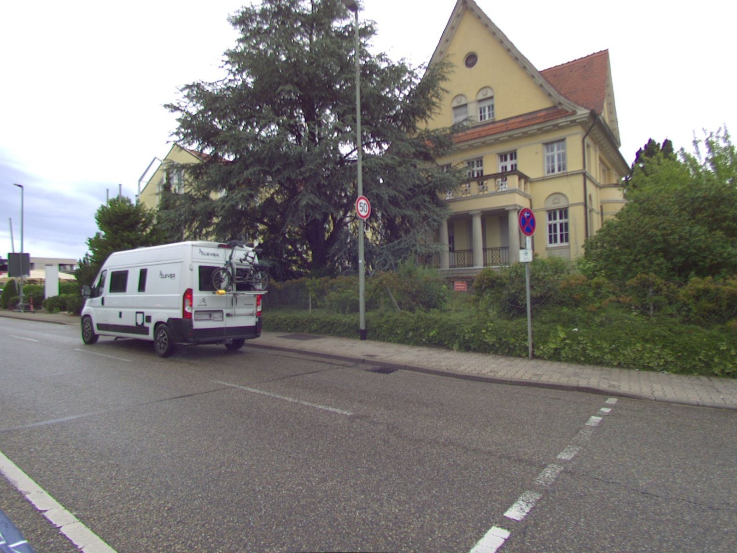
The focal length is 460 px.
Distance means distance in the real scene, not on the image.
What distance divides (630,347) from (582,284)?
143cm

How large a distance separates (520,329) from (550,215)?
49.4ft

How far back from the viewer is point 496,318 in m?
10.2

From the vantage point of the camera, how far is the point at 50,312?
91.3 ft

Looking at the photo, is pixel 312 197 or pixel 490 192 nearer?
pixel 312 197

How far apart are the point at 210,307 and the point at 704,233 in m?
9.57

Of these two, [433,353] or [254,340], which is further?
[433,353]

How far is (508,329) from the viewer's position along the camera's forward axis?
9991 millimetres

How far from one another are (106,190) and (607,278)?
2695cm

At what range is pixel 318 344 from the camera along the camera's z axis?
11322 millimetres

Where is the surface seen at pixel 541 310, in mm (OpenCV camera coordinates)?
(3884, 737, 10582)

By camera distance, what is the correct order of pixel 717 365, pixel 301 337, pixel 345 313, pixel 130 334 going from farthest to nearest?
pixel 345 313
pixel 301 337
pixel 130 334
pixel 717 365

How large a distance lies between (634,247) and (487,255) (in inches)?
561

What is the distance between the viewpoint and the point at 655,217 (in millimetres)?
10222

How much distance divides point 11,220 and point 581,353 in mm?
41541

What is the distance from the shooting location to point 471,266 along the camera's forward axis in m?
25.1

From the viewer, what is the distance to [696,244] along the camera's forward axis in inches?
366

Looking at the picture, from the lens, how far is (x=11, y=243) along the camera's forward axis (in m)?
34.7

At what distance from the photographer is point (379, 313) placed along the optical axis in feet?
45.2

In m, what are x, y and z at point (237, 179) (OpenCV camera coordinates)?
(-4.67, -3.33, 16.05)

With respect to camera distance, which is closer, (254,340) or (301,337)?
(254,340)

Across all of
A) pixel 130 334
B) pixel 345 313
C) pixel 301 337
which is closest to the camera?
pixel 130 334

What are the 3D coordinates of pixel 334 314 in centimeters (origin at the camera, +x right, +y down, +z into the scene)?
(-109, 116, 1434)
